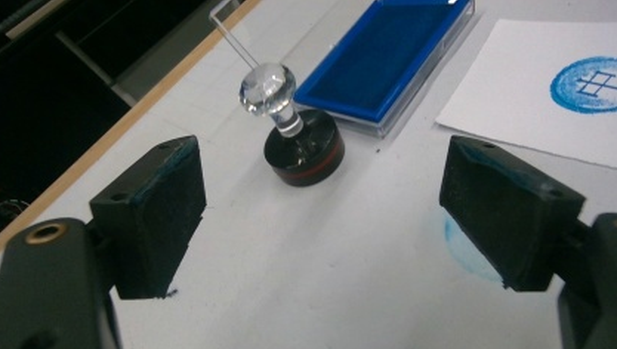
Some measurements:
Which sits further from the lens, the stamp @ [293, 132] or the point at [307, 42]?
the point at [307, 42]
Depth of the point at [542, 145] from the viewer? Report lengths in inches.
approximately 6.5 inches
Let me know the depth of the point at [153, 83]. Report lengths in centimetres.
approximately 159.6 centimetres
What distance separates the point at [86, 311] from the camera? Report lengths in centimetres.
approximately 4.8 centimetres
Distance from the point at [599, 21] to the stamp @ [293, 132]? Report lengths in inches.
approximately 7.8 inches
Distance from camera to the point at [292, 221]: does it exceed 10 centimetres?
yes
